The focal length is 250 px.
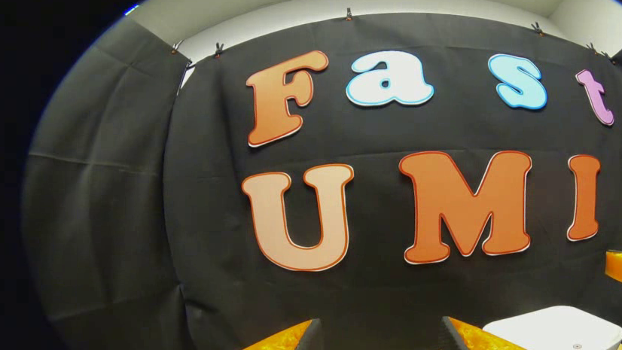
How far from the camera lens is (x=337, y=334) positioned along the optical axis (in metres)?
0.513

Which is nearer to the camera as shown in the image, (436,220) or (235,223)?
(436,220)

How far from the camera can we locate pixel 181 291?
60.9 cm

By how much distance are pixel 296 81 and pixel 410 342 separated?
88.5cm

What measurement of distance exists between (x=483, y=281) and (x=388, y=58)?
2.348 ft

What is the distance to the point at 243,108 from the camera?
715 mm

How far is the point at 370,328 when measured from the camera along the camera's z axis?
1.600 ft

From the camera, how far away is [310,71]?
0.656 meters

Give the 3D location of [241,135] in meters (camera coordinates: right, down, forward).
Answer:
(-0.212, -0.137, 0.699)

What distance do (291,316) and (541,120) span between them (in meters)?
0.941

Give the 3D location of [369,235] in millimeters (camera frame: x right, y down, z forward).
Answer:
(132, 159, 525)

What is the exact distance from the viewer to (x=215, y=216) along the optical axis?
2.182 feet

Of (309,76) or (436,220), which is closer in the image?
(436,220)

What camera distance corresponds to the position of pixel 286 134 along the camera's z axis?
639mm

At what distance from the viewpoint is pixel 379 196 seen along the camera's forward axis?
20.88 inches

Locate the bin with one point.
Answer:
(559, 333)

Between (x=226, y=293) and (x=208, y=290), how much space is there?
0.060 meters
